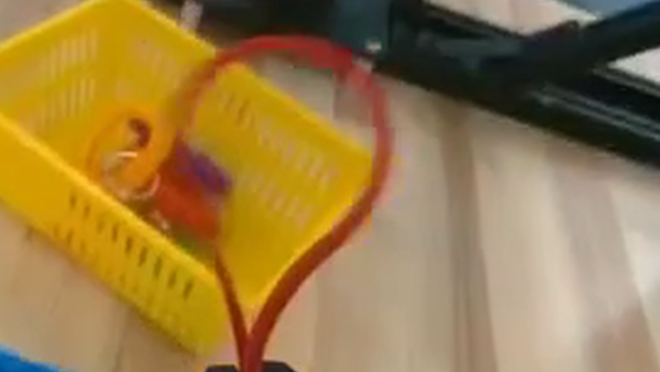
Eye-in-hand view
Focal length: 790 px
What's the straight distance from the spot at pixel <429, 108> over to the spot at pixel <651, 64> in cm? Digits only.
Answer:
22.8
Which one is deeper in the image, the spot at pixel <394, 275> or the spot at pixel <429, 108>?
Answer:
spot at pixel <429, 108>
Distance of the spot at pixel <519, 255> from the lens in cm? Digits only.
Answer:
43.8
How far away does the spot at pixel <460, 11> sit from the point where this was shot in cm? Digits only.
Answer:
61.0
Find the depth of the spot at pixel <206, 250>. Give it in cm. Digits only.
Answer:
34.5
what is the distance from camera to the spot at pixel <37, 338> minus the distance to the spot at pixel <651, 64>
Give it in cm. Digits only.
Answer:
-35.8
